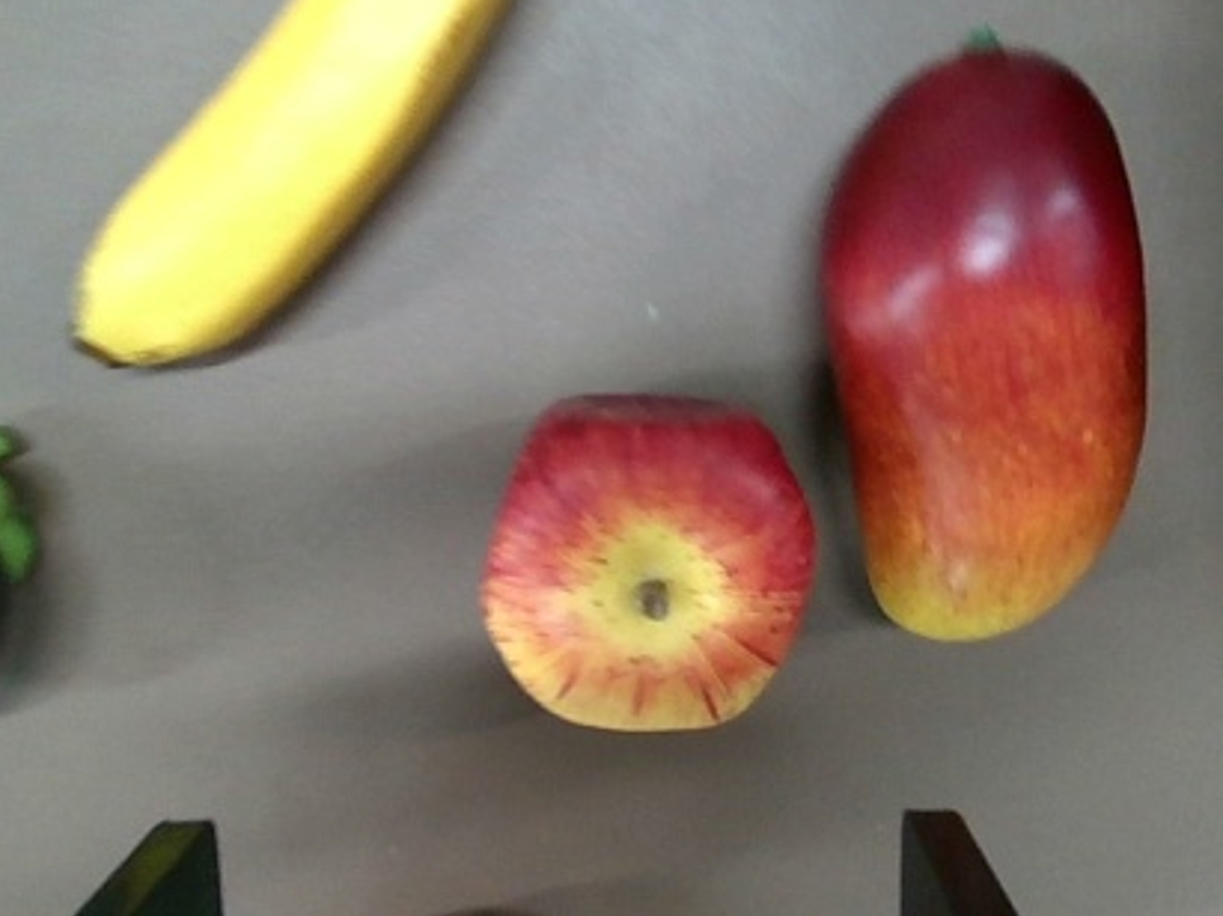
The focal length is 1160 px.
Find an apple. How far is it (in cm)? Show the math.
Pixel: (653, 533)
Endpoints: (486, 563), (813, 563)
Span in the image = 813 - 486 = 327 px
Real span ≈ 6.1 cm
Distance = focal length * real span / span in the image = 1160 * 6.1 / 327 = 21.6 cm
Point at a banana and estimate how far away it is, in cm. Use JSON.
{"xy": [290, 153], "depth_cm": 22.1}
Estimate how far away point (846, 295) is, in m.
0.220
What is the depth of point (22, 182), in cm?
25.4
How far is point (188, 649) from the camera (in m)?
0.275
